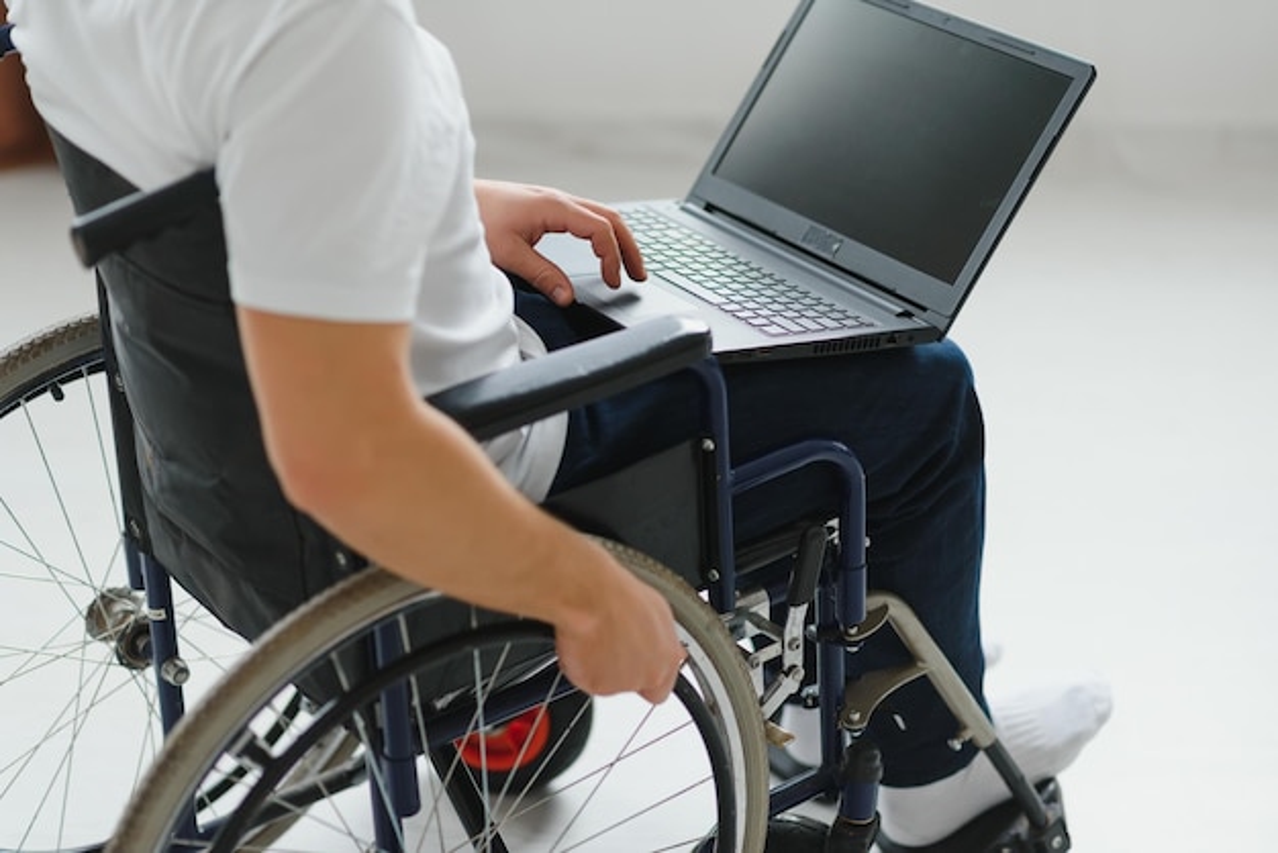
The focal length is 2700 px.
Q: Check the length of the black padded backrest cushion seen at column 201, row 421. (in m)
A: 0.40 meters
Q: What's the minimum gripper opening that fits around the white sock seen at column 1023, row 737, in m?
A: 0.09 meters
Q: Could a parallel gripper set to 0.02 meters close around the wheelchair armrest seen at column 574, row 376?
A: No
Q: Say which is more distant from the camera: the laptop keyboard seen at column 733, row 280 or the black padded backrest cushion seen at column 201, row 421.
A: The laptop keyboard
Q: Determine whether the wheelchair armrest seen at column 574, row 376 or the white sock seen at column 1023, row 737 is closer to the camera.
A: The wheelchair armrest
